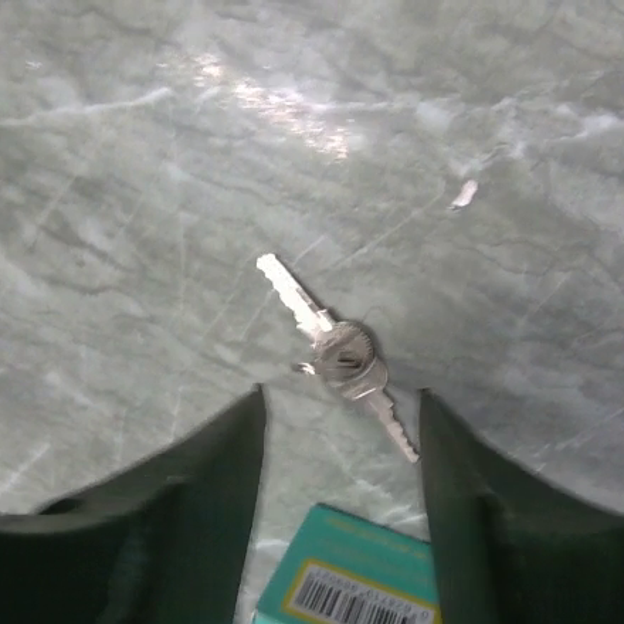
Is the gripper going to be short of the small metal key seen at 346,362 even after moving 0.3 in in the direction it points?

yes

